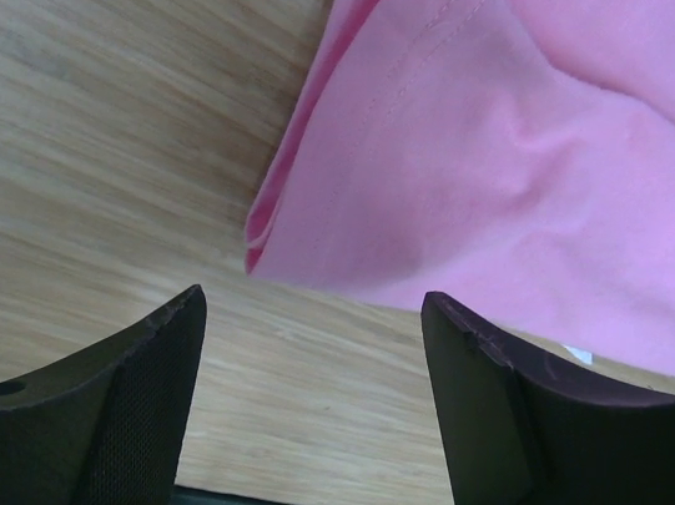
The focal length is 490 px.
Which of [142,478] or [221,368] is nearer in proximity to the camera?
[142,478]

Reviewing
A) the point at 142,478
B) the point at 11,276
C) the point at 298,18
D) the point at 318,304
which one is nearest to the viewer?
the point at 142,478

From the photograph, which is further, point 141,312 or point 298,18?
point 141,312

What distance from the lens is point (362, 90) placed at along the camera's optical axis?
0.141 meters

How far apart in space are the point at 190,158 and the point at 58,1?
0.049 m

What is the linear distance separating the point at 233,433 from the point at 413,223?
118 millimetres

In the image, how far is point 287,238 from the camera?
163mm

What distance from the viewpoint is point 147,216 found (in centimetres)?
14.8

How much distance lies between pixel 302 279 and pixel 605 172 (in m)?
0.116

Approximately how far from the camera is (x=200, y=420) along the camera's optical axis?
0.659 ft

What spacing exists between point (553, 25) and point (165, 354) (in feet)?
0.463

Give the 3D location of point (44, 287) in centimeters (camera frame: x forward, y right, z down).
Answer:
(15.3, -9.3, 1.1)

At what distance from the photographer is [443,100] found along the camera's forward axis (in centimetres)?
14.9

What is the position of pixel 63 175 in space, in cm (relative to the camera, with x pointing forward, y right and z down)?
(13.6, -7.8, -2.2)

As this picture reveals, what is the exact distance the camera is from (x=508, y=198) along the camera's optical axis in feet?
0.568

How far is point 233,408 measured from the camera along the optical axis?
201 millimetres

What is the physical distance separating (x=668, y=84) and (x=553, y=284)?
0.083m

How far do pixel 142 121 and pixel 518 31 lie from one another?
0.111 metres

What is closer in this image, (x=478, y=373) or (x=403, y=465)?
(x=478, y=373)

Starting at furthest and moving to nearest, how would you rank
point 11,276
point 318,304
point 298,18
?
point 318,304, point 11,276, point 298,18

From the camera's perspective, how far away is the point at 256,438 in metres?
0.214

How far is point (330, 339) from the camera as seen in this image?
0.192 m

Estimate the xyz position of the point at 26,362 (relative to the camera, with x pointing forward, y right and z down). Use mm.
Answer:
(166, -107, 38)
